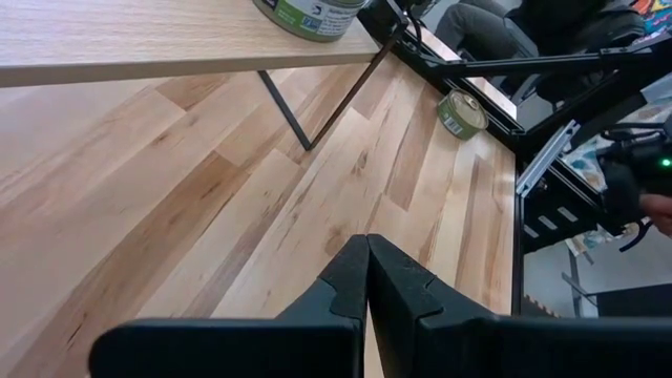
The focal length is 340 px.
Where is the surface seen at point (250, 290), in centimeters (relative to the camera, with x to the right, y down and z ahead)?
(-7.4, 8.3, 28.6)

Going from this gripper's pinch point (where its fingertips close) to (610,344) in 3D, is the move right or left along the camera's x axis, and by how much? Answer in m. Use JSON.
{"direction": "right", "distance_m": 0.019}

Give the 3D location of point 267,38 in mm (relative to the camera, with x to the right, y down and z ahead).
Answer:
(-47, -101, 223)

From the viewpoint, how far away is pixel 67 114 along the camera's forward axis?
280 mm

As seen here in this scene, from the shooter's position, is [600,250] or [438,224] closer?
[438,224]

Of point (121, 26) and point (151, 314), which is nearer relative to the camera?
point (121, 26)

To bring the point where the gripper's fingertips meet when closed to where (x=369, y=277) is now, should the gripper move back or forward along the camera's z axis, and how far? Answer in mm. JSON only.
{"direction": "back", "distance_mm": 27}

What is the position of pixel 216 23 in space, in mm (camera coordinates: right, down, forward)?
(-74, -102, 205)

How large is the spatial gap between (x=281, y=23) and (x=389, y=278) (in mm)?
214

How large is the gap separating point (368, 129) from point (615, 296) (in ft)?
8.099

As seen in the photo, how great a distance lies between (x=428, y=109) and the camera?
0.577m

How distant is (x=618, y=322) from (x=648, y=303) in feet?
8.690

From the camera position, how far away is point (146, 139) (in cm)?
30.4

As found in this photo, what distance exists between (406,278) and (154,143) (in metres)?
0.302

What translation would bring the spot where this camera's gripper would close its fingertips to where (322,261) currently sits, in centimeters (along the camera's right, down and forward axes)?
(-2.5, 4.9, 22.4)

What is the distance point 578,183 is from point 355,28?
0.632m

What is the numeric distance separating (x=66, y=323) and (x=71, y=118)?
0.547ft

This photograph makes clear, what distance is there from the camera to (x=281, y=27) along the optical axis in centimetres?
23.5

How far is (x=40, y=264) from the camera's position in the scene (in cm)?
22.6

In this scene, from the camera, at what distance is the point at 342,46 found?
0.265 metres

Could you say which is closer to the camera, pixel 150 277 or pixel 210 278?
pixel 150 277

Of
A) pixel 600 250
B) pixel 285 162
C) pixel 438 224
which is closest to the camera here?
pixel 285 162

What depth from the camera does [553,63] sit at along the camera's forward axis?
0.526 metres

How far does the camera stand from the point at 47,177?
25.2 cm

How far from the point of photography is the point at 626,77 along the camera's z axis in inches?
19.99

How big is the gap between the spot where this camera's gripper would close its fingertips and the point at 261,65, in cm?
16.1

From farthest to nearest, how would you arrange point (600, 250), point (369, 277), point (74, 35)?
point (600, 250)
point (74, 35)
point (369, 277)
